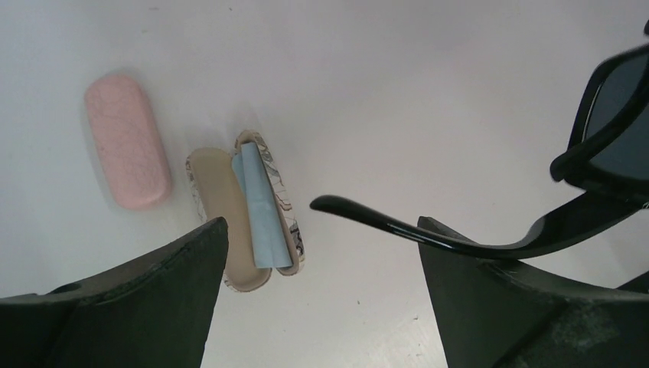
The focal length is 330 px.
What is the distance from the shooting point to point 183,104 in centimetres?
39.8

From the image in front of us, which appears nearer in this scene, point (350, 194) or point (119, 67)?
point (350, 194)

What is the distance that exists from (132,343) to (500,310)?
8.8cm

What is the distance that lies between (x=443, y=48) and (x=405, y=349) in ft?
1.151

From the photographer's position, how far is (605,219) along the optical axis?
0.135 m

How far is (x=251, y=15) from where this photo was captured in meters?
0.413

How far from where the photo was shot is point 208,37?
410mm

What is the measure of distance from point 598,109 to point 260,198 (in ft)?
0.953

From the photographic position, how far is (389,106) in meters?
0.391

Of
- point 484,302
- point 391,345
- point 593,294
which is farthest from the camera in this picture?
point 391,345

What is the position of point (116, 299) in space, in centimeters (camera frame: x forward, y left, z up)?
(7.0, 4.5, -2.4)

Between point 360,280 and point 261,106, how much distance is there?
9.20 inches

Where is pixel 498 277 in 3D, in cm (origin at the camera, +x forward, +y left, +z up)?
(8.2, -4.3, -2.2)

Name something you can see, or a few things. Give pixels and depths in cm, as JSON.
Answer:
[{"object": "shut pink case", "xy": [126, 141], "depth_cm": 35.5}, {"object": "dark lens", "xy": [618, 156], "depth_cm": 14.0}, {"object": "folded light-blue cloth", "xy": [261, 208], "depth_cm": 35.6}, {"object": "open patterned case", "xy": [214, 192], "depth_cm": 34.4}]

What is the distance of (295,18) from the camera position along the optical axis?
0.411m

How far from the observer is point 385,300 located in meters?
0.362

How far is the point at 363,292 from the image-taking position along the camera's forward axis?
364 millimetres

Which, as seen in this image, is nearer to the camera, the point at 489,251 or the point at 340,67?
the point at 489,251
